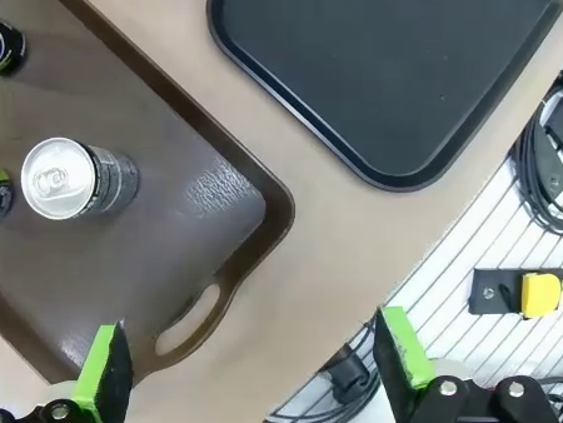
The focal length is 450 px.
Input: Is the spot at (339, 388) farther from the camera than the spot at (19, 76), or is it the other way around?
Output: The spot at (339, 388)
Input: how far away is the spot at (110, 79) from the camera in this shot
Output: 37.1cm
Input: Can you tell me whether the spot at (105, 165) or the spot at (123, 220) is closer to the camera?
Output: The spot at (105, 165)
Input: Distance of the spot at (183, 112) from the lens?
Output: 37.6cm
Input: Find the depth of the spot at (160, 202).
Output: 38.4cm
Input: Tell me how far it is between the spot at (183, 112) and the spot at (123, 220).
Output: 11.0cm
